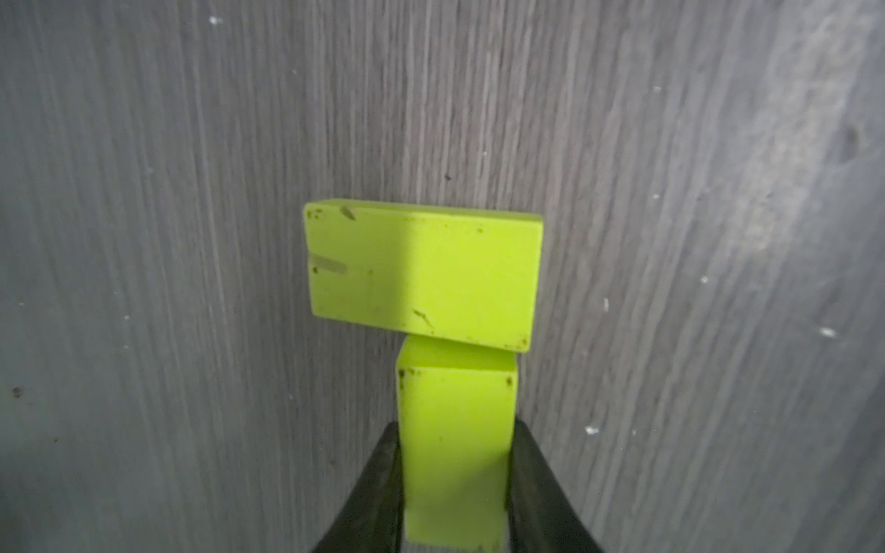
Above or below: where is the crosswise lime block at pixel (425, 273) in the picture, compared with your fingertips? above
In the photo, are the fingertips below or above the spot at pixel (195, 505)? above
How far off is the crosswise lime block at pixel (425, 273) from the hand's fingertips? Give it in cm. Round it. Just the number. 5
